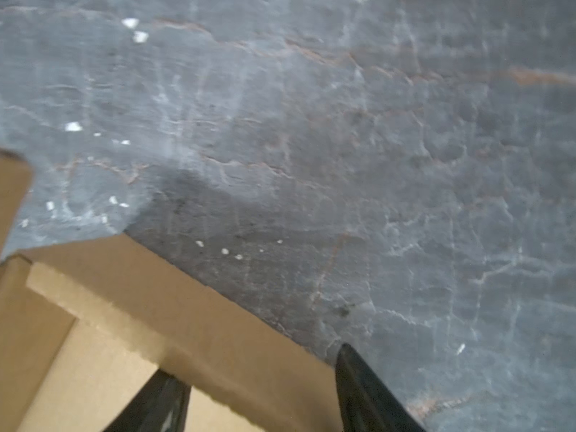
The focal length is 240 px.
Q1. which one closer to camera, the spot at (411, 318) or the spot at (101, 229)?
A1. the spot at (101, 229)

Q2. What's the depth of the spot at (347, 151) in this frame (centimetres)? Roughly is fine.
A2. approximately 12 cm

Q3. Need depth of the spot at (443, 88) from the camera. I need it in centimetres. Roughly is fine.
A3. approximately 13 cm

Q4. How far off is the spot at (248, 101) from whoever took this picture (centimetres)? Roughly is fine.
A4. approximately 12 cm

